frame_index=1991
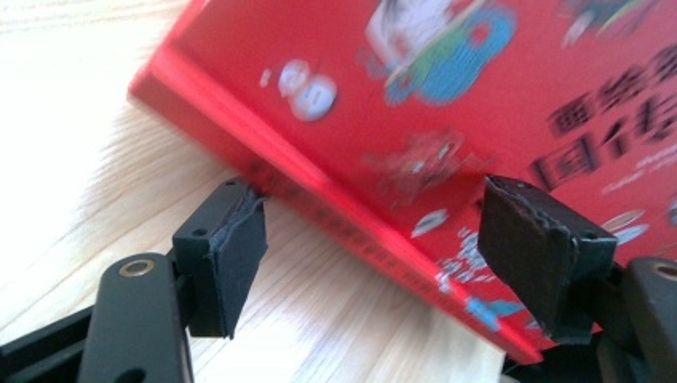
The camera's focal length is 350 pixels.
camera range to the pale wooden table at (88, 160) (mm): 124
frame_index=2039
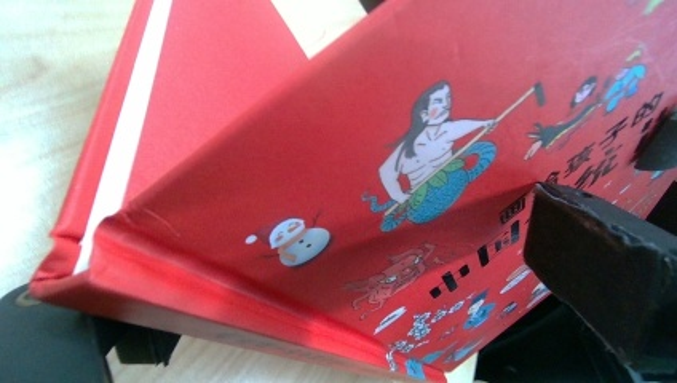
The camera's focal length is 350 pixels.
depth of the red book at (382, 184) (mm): 70
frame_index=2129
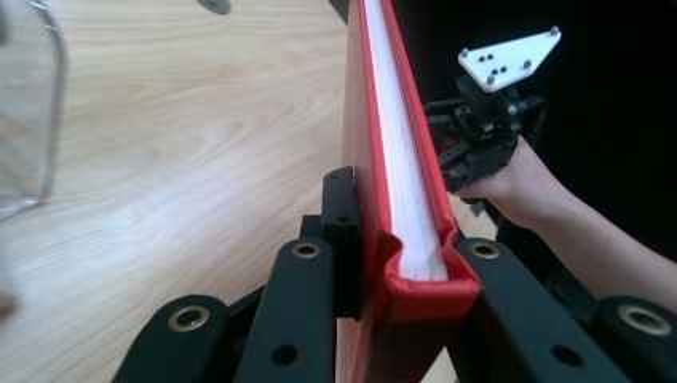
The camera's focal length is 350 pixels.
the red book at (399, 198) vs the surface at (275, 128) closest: red book at (399, 198)
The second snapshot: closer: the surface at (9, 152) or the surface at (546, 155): surface at (546, 155)
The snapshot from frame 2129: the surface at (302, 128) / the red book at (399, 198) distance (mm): 350
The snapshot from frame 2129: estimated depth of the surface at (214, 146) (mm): 322
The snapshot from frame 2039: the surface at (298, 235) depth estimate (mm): 70
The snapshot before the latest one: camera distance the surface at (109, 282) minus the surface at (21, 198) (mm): -82
